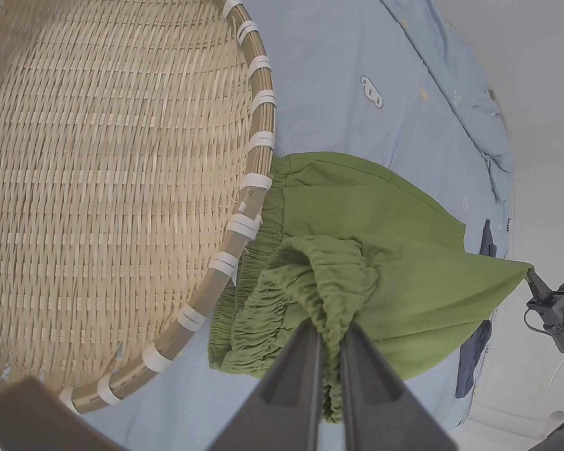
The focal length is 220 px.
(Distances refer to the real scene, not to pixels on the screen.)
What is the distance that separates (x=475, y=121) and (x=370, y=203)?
1.891 ft

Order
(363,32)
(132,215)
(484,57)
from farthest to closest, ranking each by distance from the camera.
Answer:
(484,57)
(363,32)
(132,215)

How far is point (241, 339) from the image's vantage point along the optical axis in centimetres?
13.9

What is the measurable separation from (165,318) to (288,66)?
24.5 cm

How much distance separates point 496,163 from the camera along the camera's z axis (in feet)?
1.842

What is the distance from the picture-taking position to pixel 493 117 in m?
0.454

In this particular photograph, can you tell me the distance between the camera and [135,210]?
13.7 cm

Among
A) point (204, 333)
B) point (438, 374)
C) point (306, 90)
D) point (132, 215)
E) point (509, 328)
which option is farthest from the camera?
point (509, 328)

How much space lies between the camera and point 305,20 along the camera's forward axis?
0.205 meters

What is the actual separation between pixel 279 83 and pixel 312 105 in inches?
1.74

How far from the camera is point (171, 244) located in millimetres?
140

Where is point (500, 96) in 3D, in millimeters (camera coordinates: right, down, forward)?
(1476, -899, 853)

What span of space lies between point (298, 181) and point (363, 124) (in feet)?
0.460

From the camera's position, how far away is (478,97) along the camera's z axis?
0.407 metres

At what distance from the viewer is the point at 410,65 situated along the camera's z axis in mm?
317

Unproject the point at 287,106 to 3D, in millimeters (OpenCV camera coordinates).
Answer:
(2, -119, 200)

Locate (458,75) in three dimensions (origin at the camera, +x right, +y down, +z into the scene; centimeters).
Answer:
(44.4, -39.8, 36.4)

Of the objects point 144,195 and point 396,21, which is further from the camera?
point 396,21

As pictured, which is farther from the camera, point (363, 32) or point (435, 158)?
point (435, 158)

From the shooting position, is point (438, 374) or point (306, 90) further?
point (438, 374)

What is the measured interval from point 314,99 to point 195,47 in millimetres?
132

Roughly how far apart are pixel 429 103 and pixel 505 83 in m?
1.384

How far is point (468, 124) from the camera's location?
435mm
